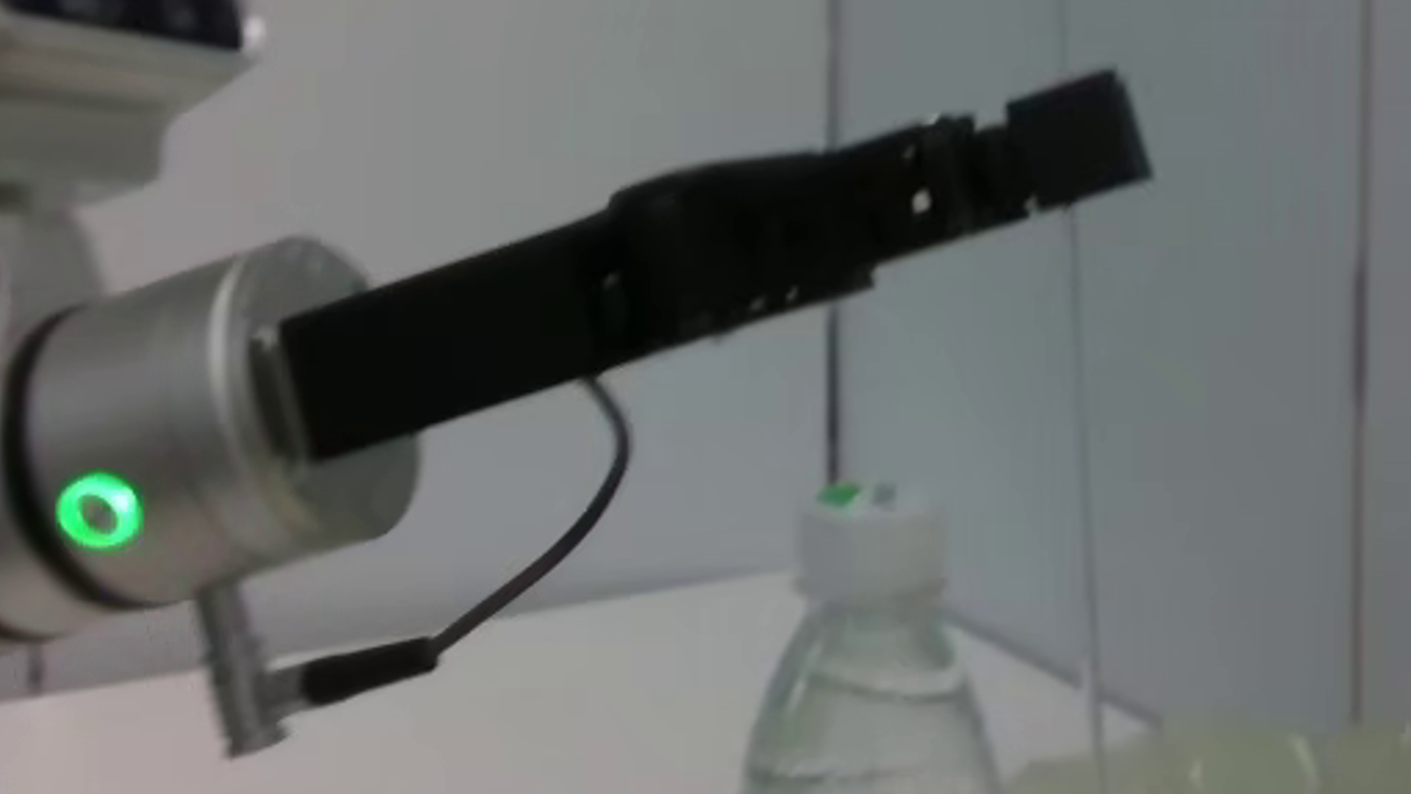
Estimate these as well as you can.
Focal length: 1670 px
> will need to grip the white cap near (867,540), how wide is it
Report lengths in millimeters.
31 millimeters
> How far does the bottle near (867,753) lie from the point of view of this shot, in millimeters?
350 millimeters
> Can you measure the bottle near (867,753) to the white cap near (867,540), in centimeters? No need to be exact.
4 centimeters
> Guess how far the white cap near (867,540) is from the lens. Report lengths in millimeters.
350 millimeters
